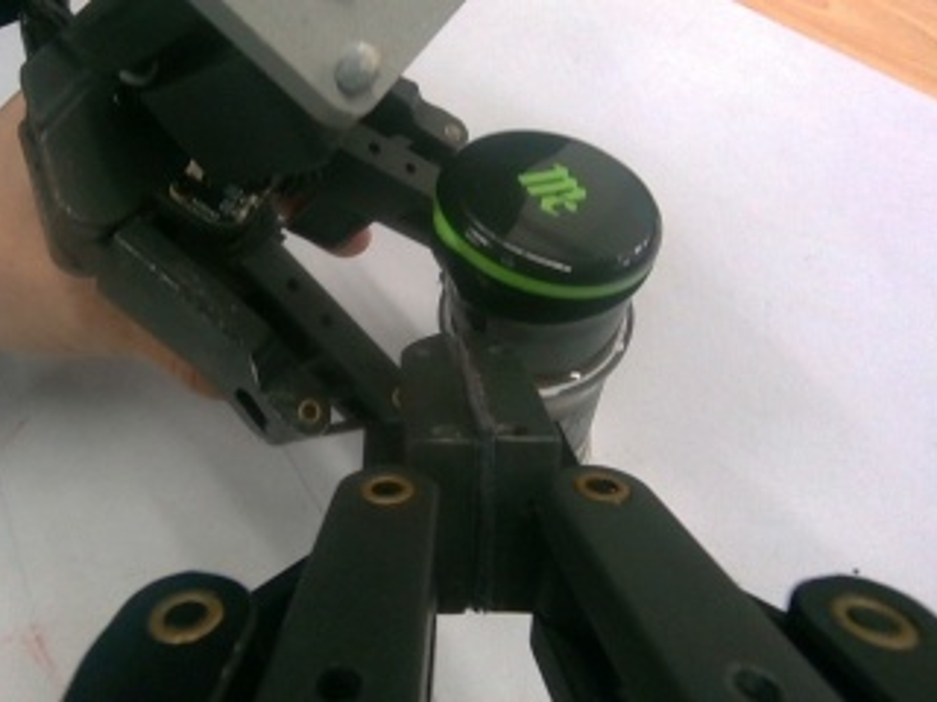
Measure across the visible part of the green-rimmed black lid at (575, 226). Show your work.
Actual size ≈ 3.7 cm
Endpoints: (437, 226), (657, 226)
Size in the image = 657 − 437 = 220 px
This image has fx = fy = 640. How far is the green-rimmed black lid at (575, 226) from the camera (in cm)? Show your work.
Depth = focal length × actual size ÷ size in the image = 640 × 3.7 ÷ 220 = 10.8 cm
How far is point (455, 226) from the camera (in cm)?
10.8
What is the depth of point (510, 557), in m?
0.079
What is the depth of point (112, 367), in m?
0.240
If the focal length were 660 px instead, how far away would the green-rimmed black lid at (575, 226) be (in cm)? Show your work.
Depth = focal length × actual size ÷ size in the image = 660 × 3.7 ÷ 220 = 11.1 cm
